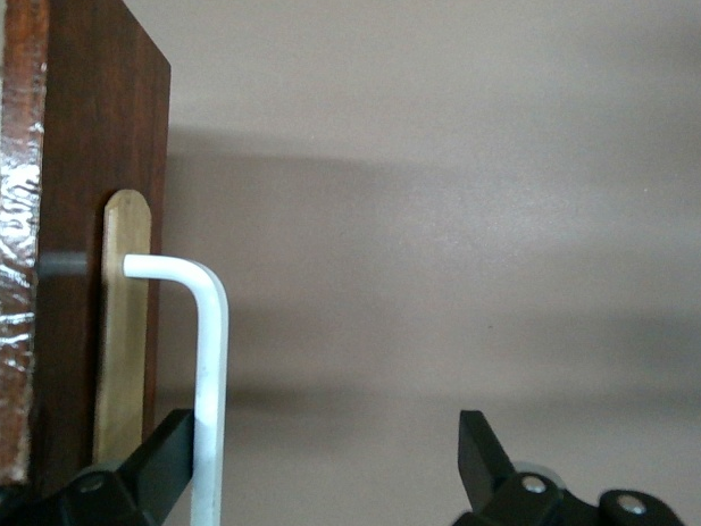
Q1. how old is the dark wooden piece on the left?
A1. I can't tell its age from the photo.

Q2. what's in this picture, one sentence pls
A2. A white curved handle on a gold-coloured plate is fixed to a dark brown wooden piece, with black gripper fingers at the bottom and a plain greyish wall behind.

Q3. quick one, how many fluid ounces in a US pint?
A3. 16 US fluid ounces

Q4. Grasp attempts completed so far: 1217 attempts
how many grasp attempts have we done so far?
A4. We've completed 1217 grasp attempts so far.

Q5. Determine whether the point at 632,453 is located at a distance greater than 60 centimeters from the camera.
A5. No

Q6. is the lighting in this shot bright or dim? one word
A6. Dim

